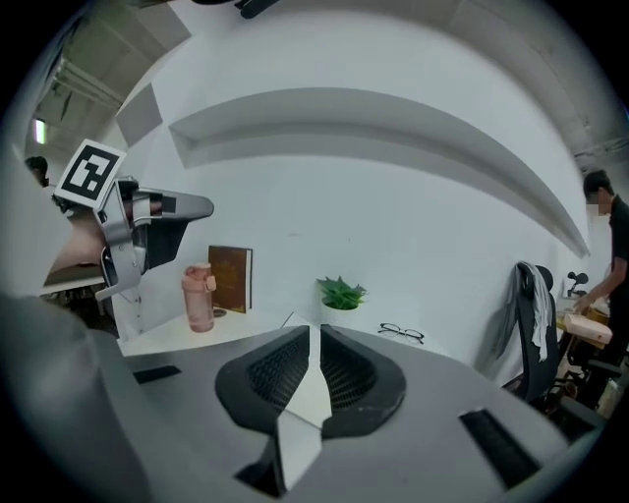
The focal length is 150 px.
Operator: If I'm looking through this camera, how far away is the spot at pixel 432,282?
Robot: 0.44m, roughly.
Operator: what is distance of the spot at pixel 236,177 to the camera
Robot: I'd say 0.48m.
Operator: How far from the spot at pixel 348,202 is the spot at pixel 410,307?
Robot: Just about 0.42m.
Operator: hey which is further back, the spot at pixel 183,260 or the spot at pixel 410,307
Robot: The spot at pixel 183,260, I'd say.
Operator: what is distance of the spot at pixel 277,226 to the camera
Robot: Maybe 0.48m.
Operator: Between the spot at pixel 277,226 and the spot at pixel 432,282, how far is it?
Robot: Around 0.57m.
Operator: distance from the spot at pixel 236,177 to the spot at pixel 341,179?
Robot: Estimated: 0.38m.
